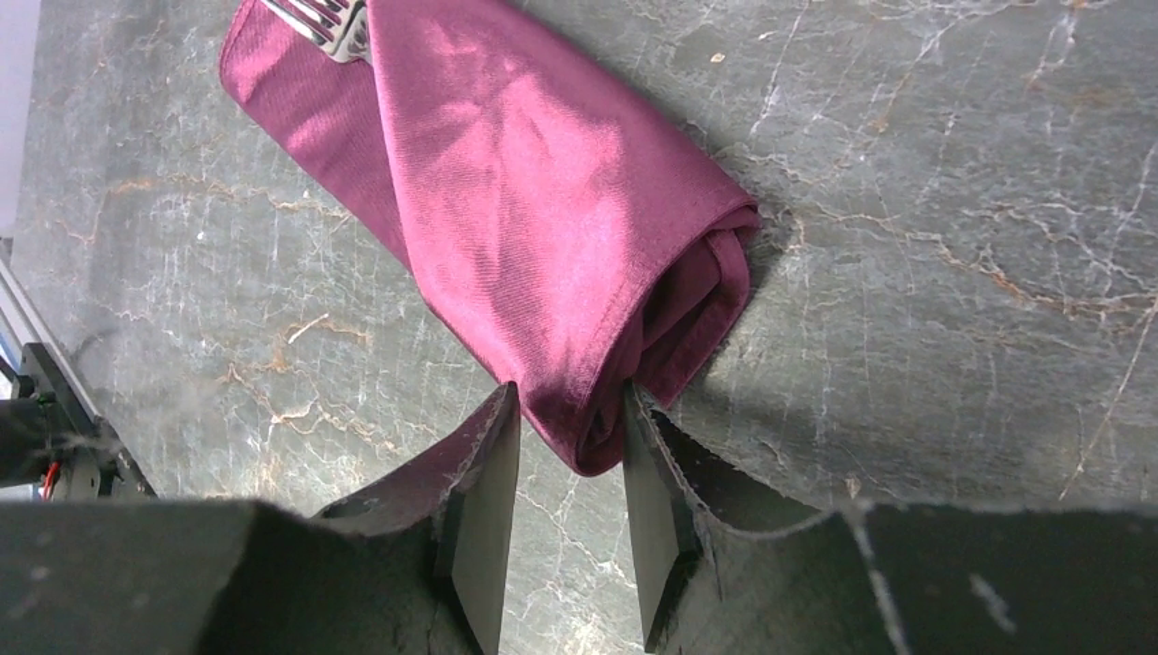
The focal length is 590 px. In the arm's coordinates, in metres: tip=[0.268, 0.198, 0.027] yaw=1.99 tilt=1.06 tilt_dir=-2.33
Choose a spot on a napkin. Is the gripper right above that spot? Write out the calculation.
Napkin: at (564, 224)
Spot straight below the gripper: (569, 395)
Offset right in the picture: about -0.001 m
Offset up in the picture: about 0.043 m
Picture right, in the arm's axes = (cos(yaw), sin(yaw)) = (cos(1.99), sin(1.99)) = (-0.407, 0.913)
Picture up, in the arm's axes = (-sin(yaw), cos(yaw)) = (-0.913, -0.407)
Move = offset right * picture right + offset up * picture up = -0.001 * (-0.407, 0.913) + 0.043 * (-0.913, -0.407) = (-0.039, -0.018) m
New position = tip + move = (0.268, 0.198) + (-0.039, -0.018) = (0.229, 0.180) m
Length of the move = sqrt((-0.039)^2 + (-0.018)^2) = 0.043 m
Lined up (within 0.02 m)? 0.043 >= 0.02, so no
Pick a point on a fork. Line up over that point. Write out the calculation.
Fork: at (347, 40)
Spot straight below the gripper: (569, 395)
Offset right in the picture: about -0.107 m
Offset up in the picture: about 0.130 m
Picture right, in the arm's axes = (cos(yaw), sin(yaw)) = (cos(1.99), sin(1.99)) = (-0.407, 0.913)
Picture up, in the arm's axes = (-sin(yaw), cos(yaw)) = (-0.913, -0.407)
Move = offset right * picture right + offset up * picture up = -0.107 * (-0.407, 0.913) + 0.130 * (-0.913, -0.407) = (-0.075, -0.151) m
New position = tip + move = (0.268, 0.198) + (-0.075, -0.151) = (0.193, 0.047) m
Length of the move = sqrt((-0.075)^2 + (-0.151)^2) = 0.169 m
Lined up already (within 0.02 m)? 0.169 >= 0.02, so no
